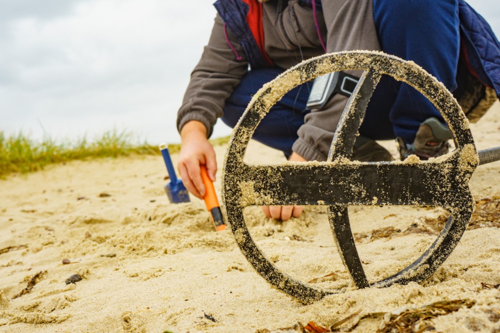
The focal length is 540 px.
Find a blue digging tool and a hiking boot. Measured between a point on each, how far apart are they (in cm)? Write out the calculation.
Blue digging tool: at (175, 183), depth ≈ 170.4 cm
Hiking boot: at (427, 141), depth ≈ 139.0 cm
Gap in the image plane ≈ 69.8 cm
Depth gap = 170.4 − 139.0 = 31.4 cm
Total distance = √(gap in the image plane² + depth gap²) = √(69.8² + 31.4²) = 76.5 cm
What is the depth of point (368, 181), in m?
0.934
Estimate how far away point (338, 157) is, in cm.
93.2
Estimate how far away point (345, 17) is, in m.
1.243
